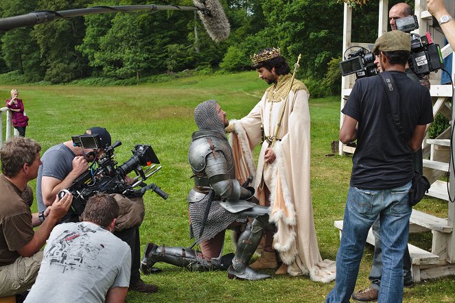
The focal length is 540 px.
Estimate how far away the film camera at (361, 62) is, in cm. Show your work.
Edge pixels: (339, 65), (376, 65)
Real size ≈ 30.3 cm
Size in pixels = 376 − 339 = 37 px
Distance = focal length × real size ÷ size in pixels = 540 × 30.3 ÷ 37 = 442.2 cm
